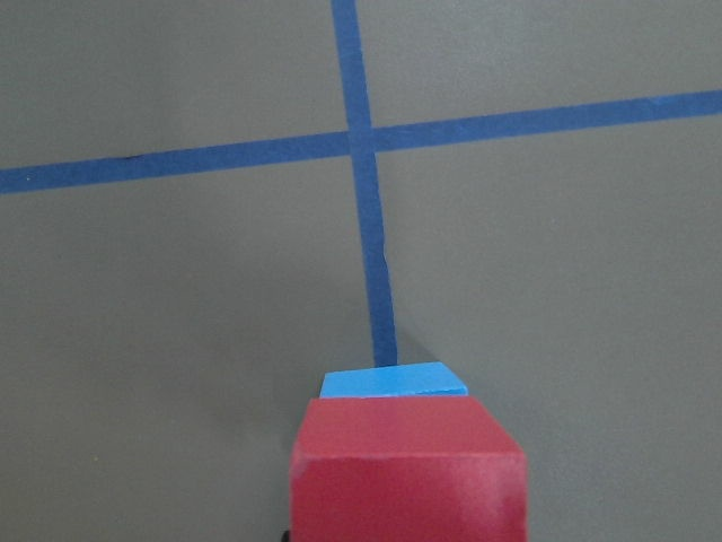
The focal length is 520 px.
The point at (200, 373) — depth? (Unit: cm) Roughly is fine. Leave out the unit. 21
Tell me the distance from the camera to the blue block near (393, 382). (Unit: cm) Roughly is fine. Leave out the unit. 19
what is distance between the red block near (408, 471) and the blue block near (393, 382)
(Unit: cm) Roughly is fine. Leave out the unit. 8
